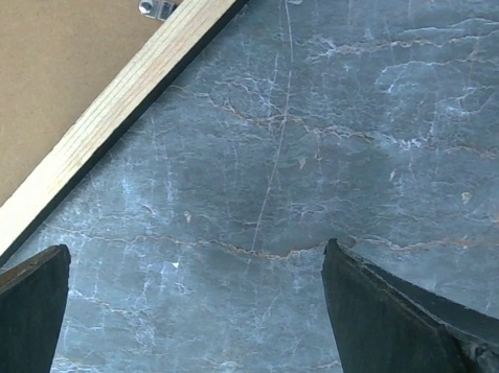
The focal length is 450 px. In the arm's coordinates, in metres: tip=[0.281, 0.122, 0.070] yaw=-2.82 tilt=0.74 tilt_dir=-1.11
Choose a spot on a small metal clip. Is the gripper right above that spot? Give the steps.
Small metal clip: at (157, 8)
Going straight down, the gripper lands at: (212, 218)
Gap right in the picture ≈ -0.024 m
Gap up in the picture ≈ 0.093 m
Picture right, in the arm's axes = (cos(yaw), sin(yaw)) = (cos(-2.82), sin(-2.82)) = (-0.949, -0.316)
Picture up, in the arm's axes = (-sin(yaw), cos(yaw)) = (0.316, -0.949)
Move = gap right × picture right + gap up × picture up = -0.024 × (-0.949, -0.316) + 0.093 × (0.316, -0.949) = (0.052, -0.081) m
Target = tip + move = (0.281, 0.122) + (0.052, -0.081) = (0.333, 0.041) m
Distance to move = √(0.052² + (-0.081)²) = 0.096 m
Lined up (within 0.02 m)? 0.096 ≥ 0.02, so no
